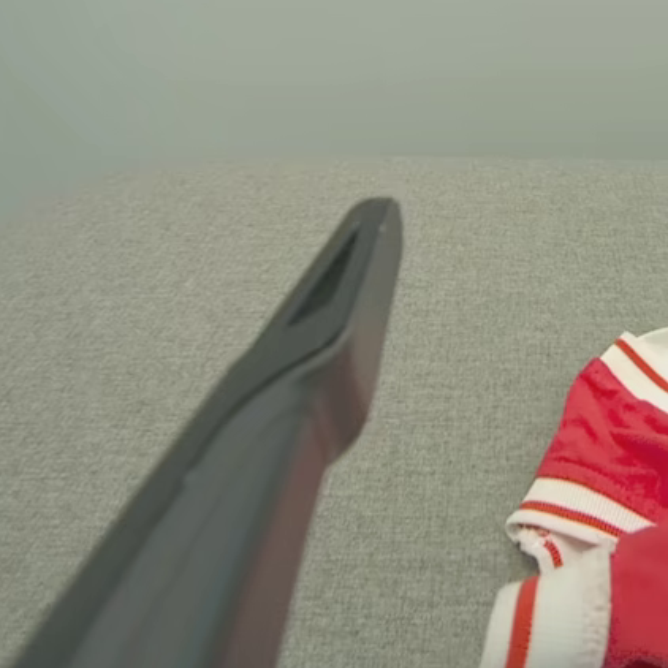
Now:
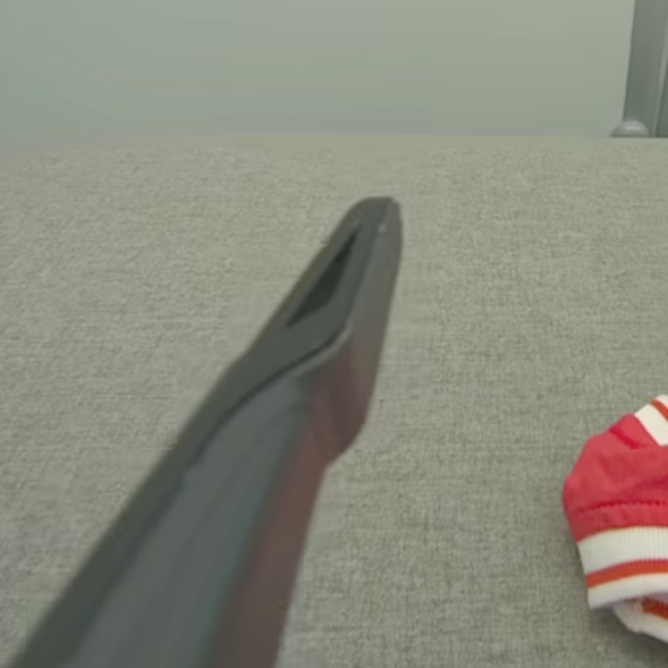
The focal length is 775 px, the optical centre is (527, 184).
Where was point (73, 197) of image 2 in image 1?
[204, 214]
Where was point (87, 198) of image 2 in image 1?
[218, 216]
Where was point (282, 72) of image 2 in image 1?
[369, 98]
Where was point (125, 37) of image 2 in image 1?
[225, 66]
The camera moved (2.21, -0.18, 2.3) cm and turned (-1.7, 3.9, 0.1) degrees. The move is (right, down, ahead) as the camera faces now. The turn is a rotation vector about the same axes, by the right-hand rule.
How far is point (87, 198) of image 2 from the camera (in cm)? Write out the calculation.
In image 1: (218, 216)
Lens distortion: small
Without the rotation = (218, 216) rotated by (1.7, -3.9, -0.1) degrees = (155, 194)
Parallax in x = 155 - 87 = 68 px
Pixels from centre = 155 - 527 = -372 px
Depth = (focal length * move right - pixels from centre * move ahead) / parallax = (775 * 2.21 - (-372) * 2.3) / 68 = (1712.75 - (-855.6)) / 68 = 2568.35 / 68 = 37.8 cm
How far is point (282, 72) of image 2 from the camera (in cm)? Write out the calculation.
In image 1: (369, 98)
Lens distortion: small
Without the rotation = (369, 98) rotated by (1.7, -3.9, -0.1) degrees = (312, 73)
Parallax in x = 312 - 282 = 30 px
Pixels from centre = 312 - 527 = -215 px
Depth = (focal length * move right - pixels from centre * move ahead) / parallax = (775 * 2.21 - (-215) * 2.3) / 30 = (1712.75 - (-494.5)) / 30 = 2207.25 / 30 = 73.6 cm
